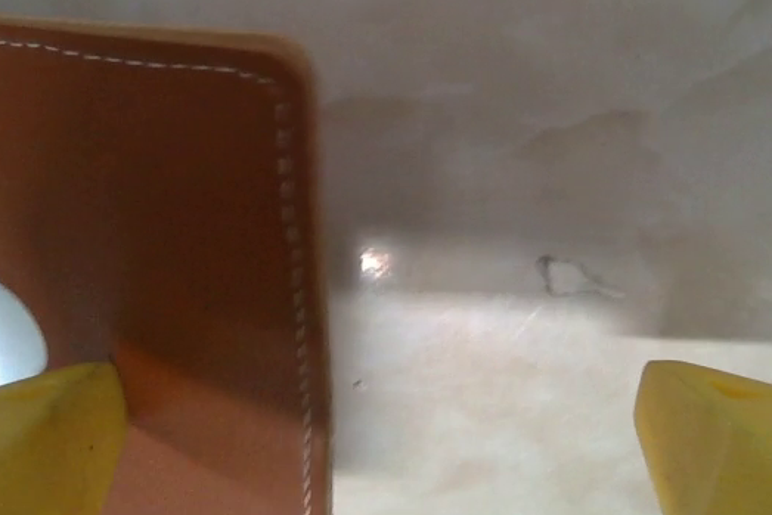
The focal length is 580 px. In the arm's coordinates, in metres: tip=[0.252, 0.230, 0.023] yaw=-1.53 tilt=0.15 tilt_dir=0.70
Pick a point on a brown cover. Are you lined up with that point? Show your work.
Brown cover: at (135, 164)
Spot straight below the gripper: (387, 337)
Gap right in the picture ~ -0.039 m
Gap up in the picture ~ 0.036 m
Picture right, in the arm's axes = (cos(yaw), sin(yaw)) = (cos(-1.53), sin(-1.53)) = (0.041, -0.999)
Picture up, in the arm's axes = (-sin(yaw), cos(yaw)) = (0.999, 0.041)
Move = gap right * picture right + gap up * picture up = -0.039 * (0.041, -0.999) + 0.036 * (0.999, 0.041) = (0.034, 0.040) m
Target = tip + move = (0.252, 0.230) + (0.034, 0.040) = (0.286, 0.270) m
Length of the move = sqrt(0.034**2 + 0.040**2) = 0.052 m
Lined up (within 0.02 m)? 0.052 >= 0.02, so no
